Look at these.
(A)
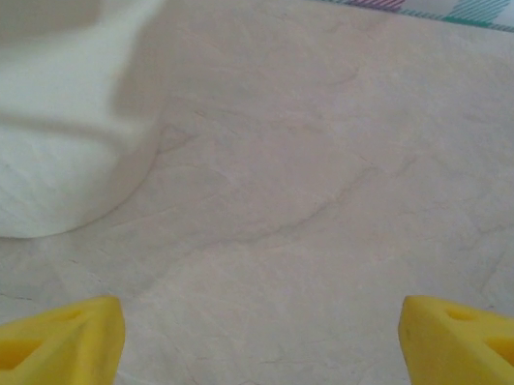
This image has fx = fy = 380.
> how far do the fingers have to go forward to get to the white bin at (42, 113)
9.5 cm
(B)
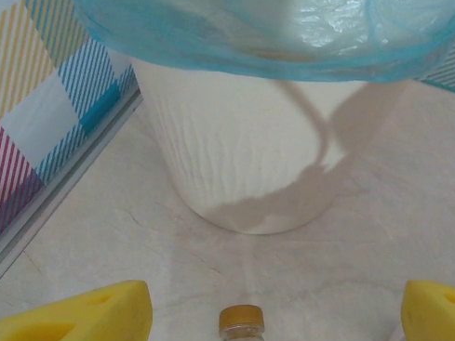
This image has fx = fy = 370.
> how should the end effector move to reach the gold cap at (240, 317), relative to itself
left by 2.9 cm / down by 18.6 cm / forward by 15.6 cm
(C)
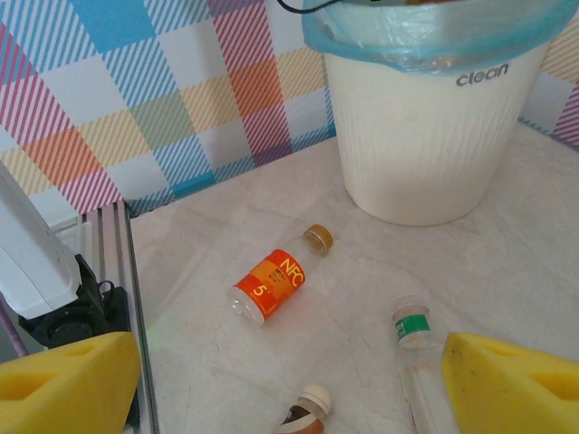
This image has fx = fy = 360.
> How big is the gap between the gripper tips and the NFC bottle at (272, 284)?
33.0 cm
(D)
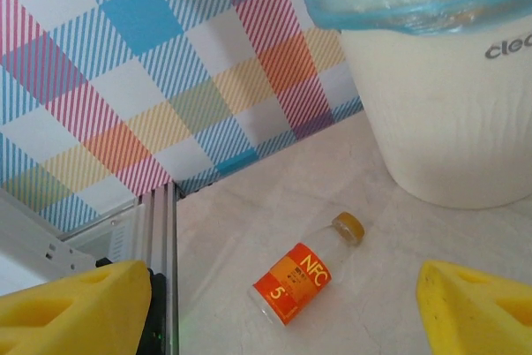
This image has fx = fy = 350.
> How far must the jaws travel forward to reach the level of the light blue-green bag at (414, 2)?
20.2 cm
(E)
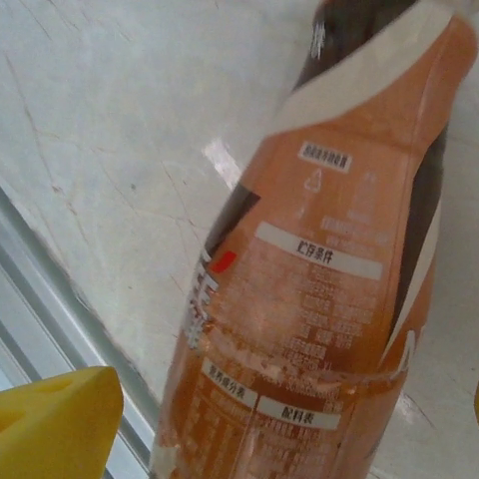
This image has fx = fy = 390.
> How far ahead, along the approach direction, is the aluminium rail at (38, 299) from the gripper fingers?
7.2 cm
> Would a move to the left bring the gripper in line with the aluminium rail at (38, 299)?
yes
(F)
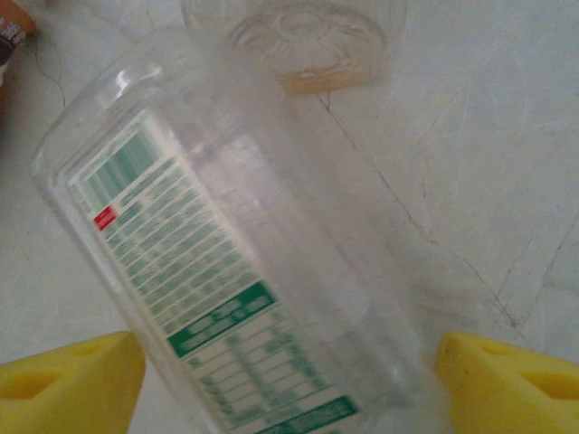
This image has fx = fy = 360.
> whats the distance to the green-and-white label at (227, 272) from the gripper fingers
3.7 cm
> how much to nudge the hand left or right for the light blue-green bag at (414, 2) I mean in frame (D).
right by 9.5 cm
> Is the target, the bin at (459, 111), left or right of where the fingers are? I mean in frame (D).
right
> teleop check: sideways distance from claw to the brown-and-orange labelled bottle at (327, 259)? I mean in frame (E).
right by 0.5 cm
